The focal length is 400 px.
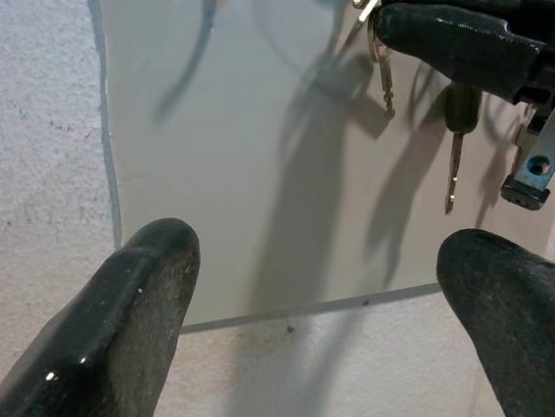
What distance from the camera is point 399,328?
0.904 feet

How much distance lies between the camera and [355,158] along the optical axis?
215mm

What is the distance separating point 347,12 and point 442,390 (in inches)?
11.45

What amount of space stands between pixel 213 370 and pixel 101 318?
197 millimetres

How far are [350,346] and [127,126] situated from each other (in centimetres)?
19.6

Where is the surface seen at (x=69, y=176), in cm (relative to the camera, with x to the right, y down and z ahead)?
(-9.2, -1.4, 17.9)

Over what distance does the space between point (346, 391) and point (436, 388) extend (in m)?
0.083

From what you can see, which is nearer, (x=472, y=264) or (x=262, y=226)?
(x=472, y=264)

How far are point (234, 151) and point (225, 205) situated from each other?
2.8cm

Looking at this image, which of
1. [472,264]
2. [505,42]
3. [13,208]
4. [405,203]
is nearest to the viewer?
[472,264]

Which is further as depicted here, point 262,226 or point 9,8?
point 262,226

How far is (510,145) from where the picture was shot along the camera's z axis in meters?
0.244

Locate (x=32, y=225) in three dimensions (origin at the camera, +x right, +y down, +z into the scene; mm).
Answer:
(-110, 8, 183)

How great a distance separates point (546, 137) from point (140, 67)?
0.157 meters

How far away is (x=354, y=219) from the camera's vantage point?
0.752ft

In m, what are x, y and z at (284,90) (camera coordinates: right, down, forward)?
(0.004, -0.057, 0.191)

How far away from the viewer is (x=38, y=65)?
16.2cm

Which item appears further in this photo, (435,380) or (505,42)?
(435,380)

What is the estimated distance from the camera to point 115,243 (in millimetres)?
196

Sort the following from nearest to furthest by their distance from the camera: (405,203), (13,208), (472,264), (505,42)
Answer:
1. (472,264)
2. (505,42)
3. (13,208)
4. (405,203)

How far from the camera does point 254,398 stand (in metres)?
0.258

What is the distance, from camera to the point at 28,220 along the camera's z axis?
182mm

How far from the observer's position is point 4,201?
17.6 centimetres
